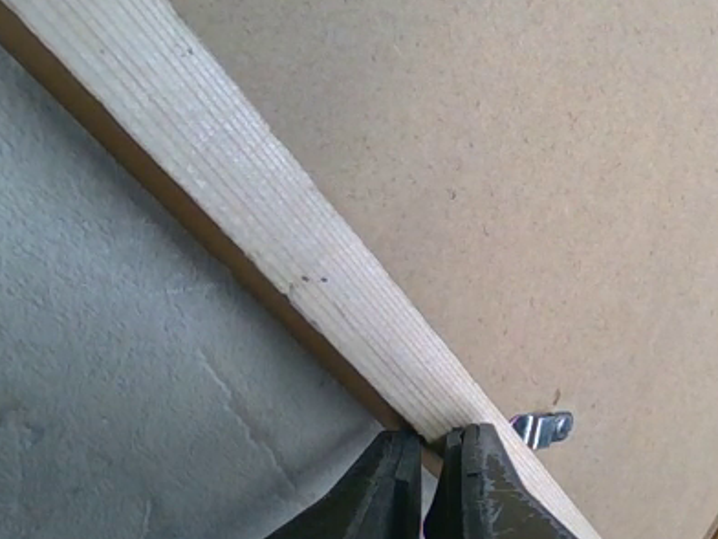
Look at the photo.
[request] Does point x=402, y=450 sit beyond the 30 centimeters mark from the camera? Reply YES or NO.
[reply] NO
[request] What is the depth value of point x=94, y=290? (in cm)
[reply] approximately 12.1 centimeters
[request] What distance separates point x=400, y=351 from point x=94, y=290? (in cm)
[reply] approximately 4.7 centimeters
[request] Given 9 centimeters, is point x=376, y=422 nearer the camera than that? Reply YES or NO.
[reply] NO
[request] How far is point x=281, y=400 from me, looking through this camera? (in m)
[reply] approximately 0.143 meters
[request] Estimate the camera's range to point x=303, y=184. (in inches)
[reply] approximately 4.5 inches
